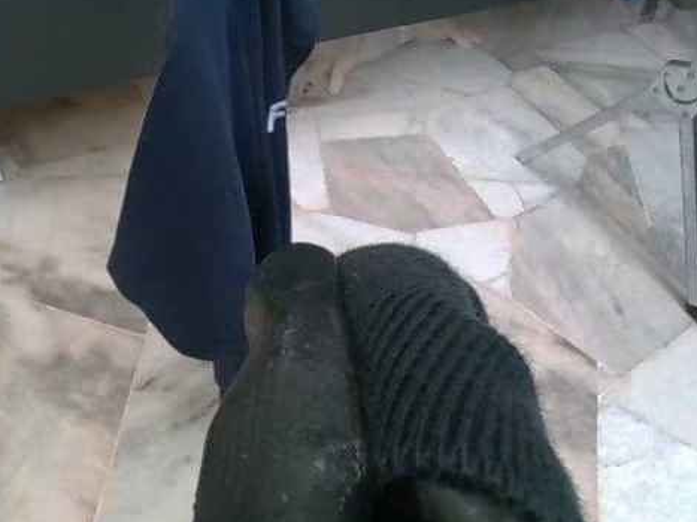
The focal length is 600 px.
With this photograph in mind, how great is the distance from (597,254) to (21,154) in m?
1.020

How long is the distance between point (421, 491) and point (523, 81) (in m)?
1.361

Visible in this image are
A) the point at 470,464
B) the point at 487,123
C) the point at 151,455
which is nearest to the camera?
the point at 470,464

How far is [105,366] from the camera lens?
81.3 cm

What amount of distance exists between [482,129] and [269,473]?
1200 millimetres

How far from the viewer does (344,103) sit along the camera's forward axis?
1.219 meters

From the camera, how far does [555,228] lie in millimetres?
1060

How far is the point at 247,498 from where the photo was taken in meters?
0.073

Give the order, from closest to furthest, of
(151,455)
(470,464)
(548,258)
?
(470,464)
(151,455)
(548,258)

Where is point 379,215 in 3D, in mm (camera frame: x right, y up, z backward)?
(52, 78, -1039)

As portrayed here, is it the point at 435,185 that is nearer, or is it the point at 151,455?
the point at 151,455

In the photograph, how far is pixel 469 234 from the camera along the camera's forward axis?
3.384 feet

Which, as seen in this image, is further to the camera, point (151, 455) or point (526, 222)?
point (526, 222)

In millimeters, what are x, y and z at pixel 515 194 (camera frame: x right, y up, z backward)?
(295, 118, -1101)

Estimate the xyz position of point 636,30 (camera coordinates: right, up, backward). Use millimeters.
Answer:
(678, 546, -1477)

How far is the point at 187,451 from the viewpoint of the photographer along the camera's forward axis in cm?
75.3

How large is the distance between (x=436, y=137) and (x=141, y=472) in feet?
2.605

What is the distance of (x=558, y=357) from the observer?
2.970 feet

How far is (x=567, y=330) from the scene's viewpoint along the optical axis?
36.79 inches

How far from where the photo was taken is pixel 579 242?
1046 mm

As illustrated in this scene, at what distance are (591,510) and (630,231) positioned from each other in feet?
1.641

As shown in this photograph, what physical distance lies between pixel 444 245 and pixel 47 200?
0.673 m
